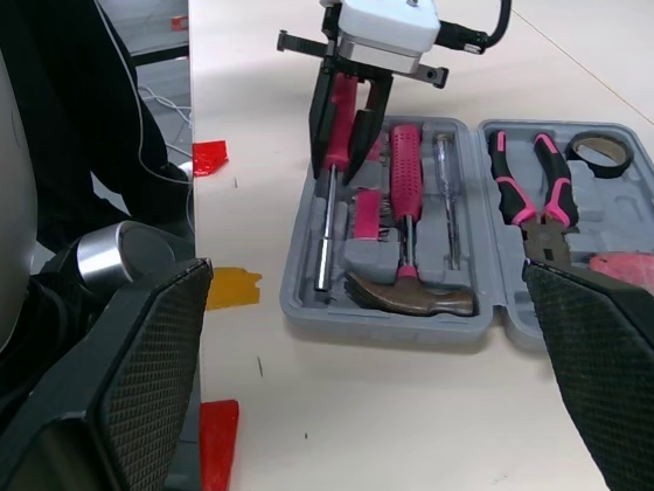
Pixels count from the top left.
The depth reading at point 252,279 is 29.9 cm.
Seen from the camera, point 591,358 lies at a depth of 7.8 cm.
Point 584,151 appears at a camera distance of 34.2 cm.
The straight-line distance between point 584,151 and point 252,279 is 26.7 cm.
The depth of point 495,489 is 20.7 cm.
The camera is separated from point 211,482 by 22.3 cm.
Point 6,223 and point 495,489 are 27.8 cm apart.
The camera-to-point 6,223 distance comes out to 24.0 cm.
